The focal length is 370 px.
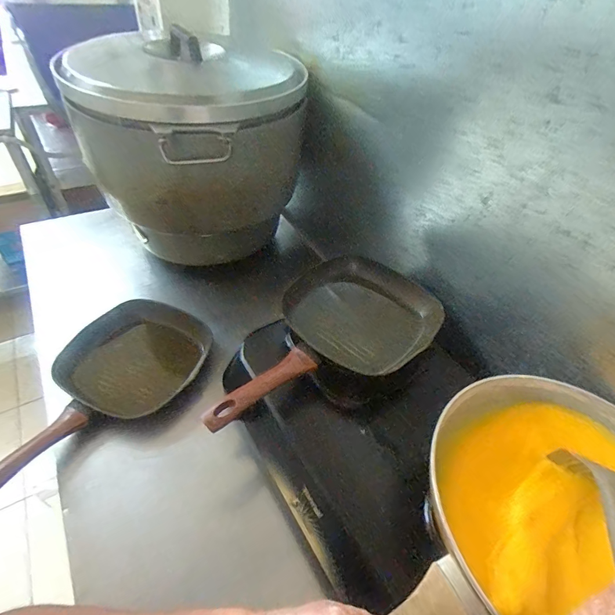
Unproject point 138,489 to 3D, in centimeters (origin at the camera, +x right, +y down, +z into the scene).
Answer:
(-25.9, 27.8, 56.4)

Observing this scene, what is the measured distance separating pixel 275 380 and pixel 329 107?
0.590 meters

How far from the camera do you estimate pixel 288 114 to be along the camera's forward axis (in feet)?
2.320

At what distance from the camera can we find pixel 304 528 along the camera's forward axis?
19.76 inches

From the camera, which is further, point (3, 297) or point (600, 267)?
point (3, 297)

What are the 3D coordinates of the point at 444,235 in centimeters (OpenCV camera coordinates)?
(23.1, -12.0, 62.1)

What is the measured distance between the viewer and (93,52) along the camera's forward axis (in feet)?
2.740

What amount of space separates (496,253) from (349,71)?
44.4 cm

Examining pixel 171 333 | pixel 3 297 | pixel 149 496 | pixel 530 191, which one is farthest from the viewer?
pixel 3 297

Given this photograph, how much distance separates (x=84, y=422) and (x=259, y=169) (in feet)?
1.822

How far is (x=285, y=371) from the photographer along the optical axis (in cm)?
53.5

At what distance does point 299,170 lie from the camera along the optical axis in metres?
0.852

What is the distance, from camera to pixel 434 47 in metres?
0.522

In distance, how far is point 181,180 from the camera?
0.692 meters

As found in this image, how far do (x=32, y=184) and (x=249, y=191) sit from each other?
1784 millimetres

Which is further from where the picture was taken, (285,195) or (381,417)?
(285,195)

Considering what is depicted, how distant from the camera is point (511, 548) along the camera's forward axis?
1.297 feet

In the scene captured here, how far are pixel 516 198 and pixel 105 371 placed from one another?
0.748 metres

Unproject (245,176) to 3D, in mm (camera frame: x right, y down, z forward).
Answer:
(-122, -260, 731)

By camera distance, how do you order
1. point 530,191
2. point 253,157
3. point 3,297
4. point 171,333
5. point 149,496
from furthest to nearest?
point 3,297
point 171,333
point 253,157
point 149,496
point 530,191

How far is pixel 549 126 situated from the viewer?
17.05 inches

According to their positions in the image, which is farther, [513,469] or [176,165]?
[176,165]

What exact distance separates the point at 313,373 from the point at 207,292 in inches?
24.17
